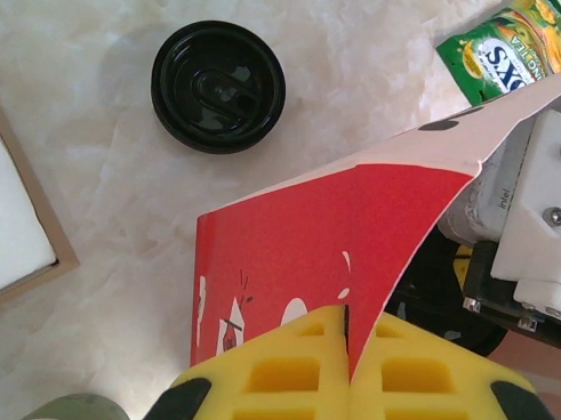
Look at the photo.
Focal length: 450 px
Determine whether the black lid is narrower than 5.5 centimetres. No
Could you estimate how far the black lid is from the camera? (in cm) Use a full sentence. The camera sees the black lid at a depth of 32.1 centimetres.
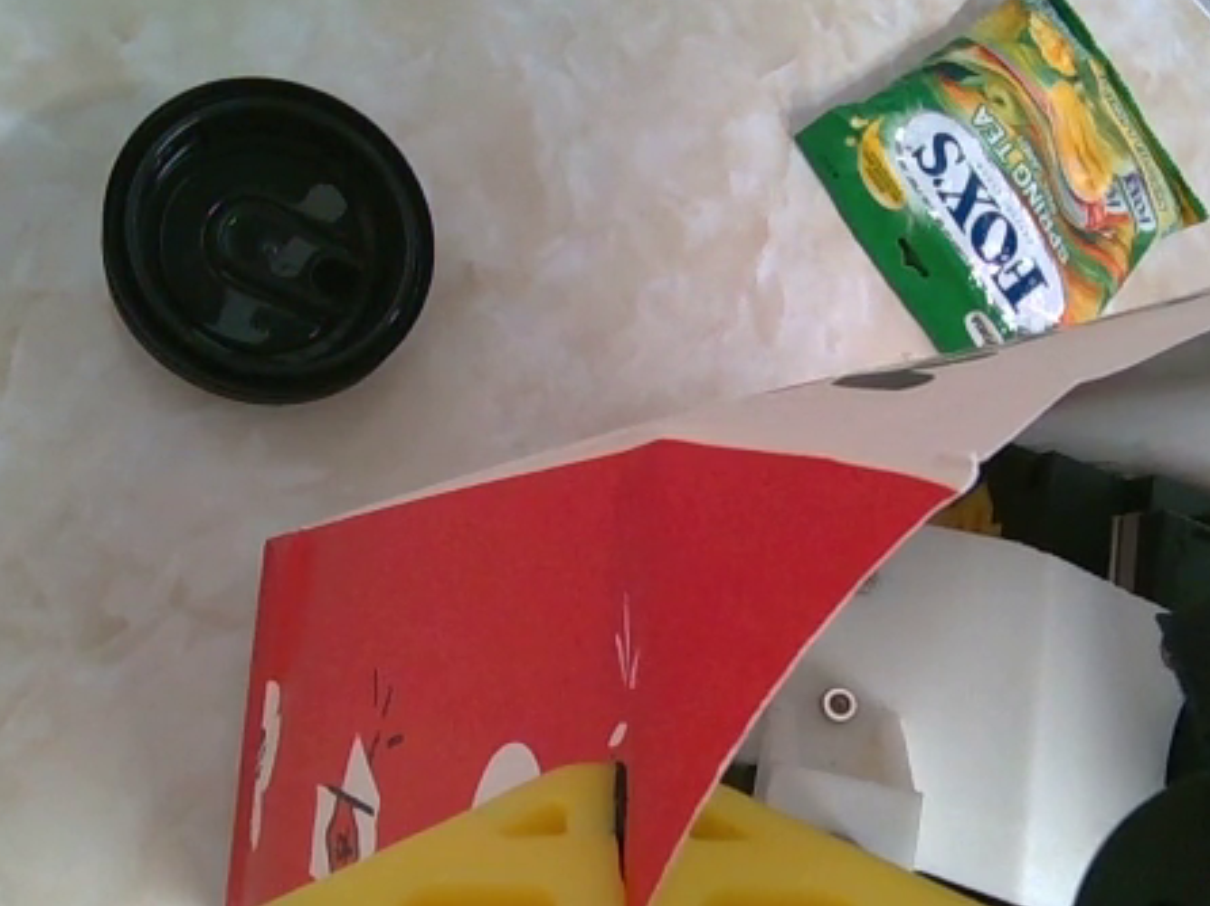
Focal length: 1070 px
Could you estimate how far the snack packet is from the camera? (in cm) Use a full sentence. The camera sees the snack packet at a depth of 42.0 centimetres.
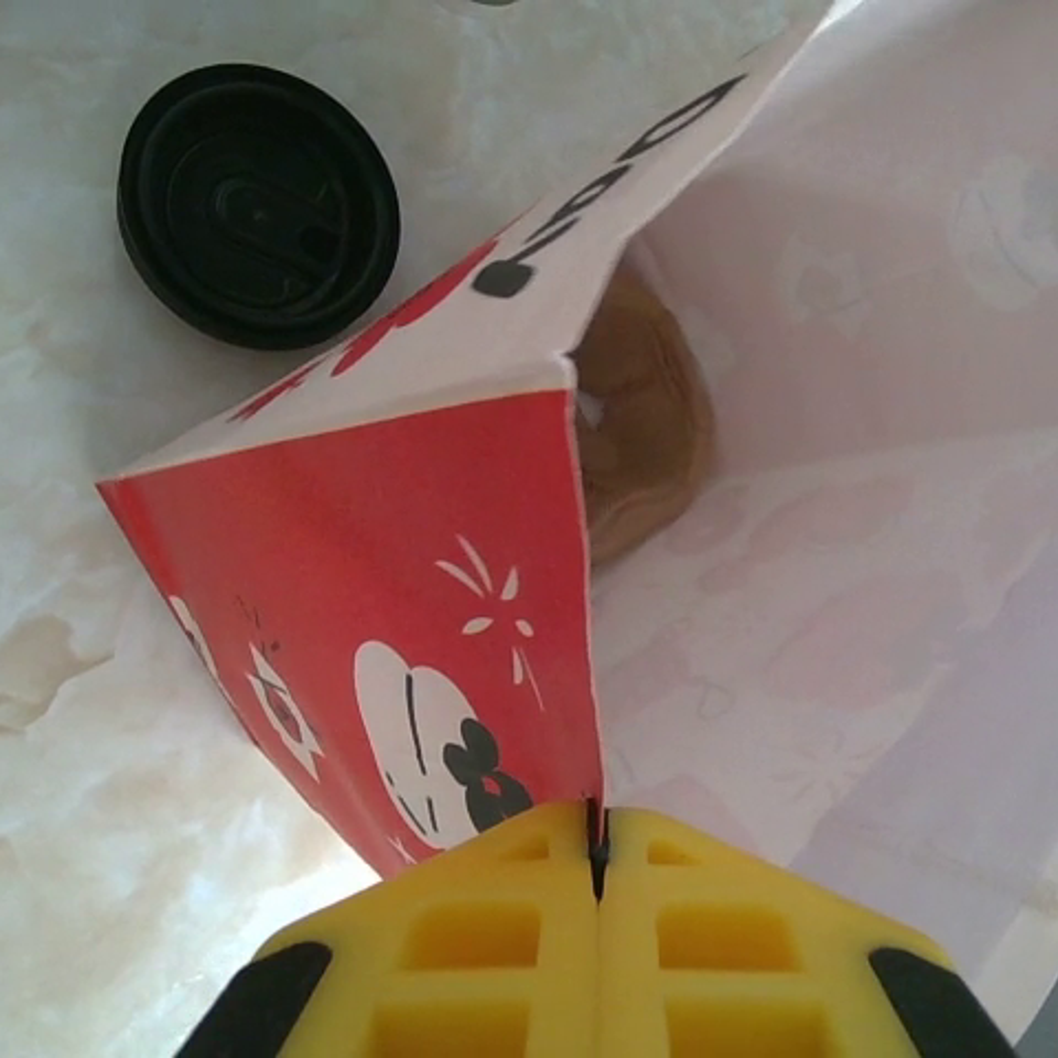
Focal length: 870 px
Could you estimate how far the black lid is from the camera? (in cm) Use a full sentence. The camera sees the black lid at a depth of 29.8 centimetres.
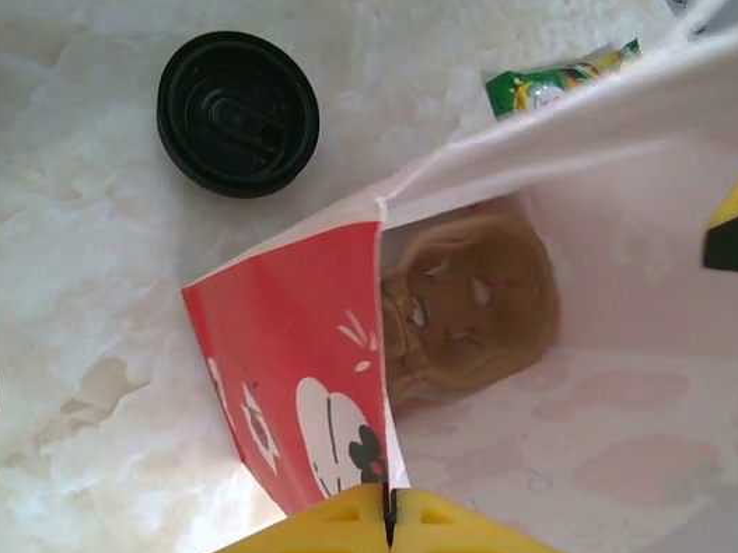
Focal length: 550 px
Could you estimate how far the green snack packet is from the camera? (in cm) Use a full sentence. The camera sees the green snack packet at a depth of 41.2 centimetres.
